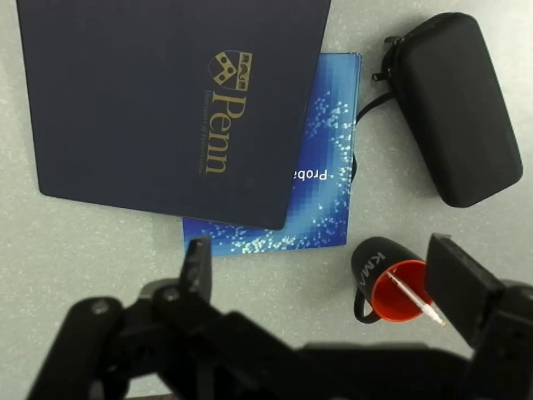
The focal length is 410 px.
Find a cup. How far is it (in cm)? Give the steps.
Position in the image: (381, 256)
Edges: (389, 239), (394, 322)
Span in the image = √((394 - 389)² + (322 - 239)²) = 83 px
Real span ≈ 10.6 cm
Depth = focal length · real span / span in the image = 410 · 10.6 / 83 = 52.4 cm
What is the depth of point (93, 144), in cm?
44.9
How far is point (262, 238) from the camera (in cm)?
51.1
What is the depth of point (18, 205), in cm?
49.6
